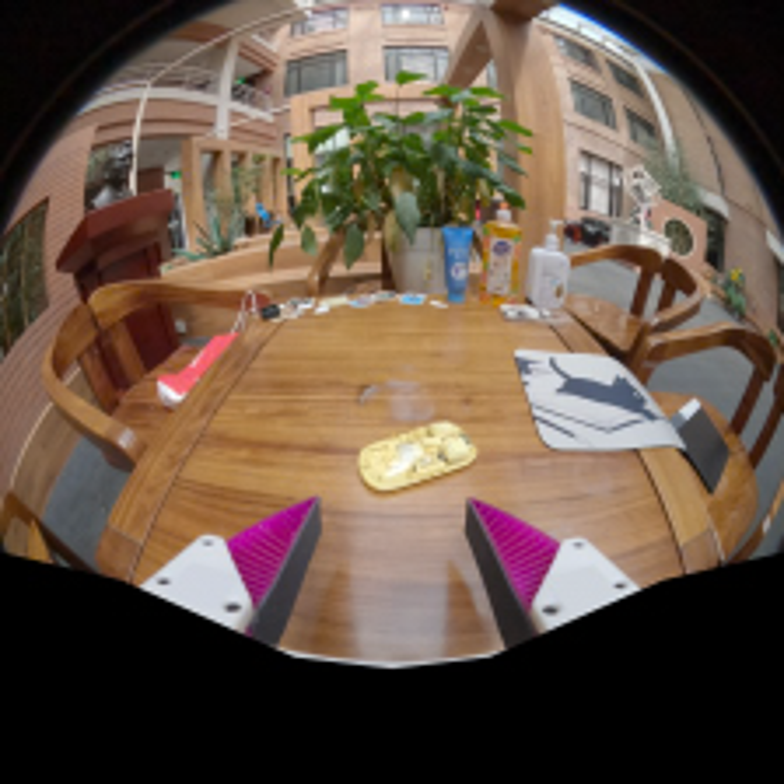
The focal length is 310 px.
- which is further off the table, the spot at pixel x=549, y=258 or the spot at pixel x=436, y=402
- The spot at pixel x=549, y=258 is higher.
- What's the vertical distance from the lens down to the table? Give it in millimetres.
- The camera is at 223 mm.
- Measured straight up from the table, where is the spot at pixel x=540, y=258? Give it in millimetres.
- It's 112 mm up.
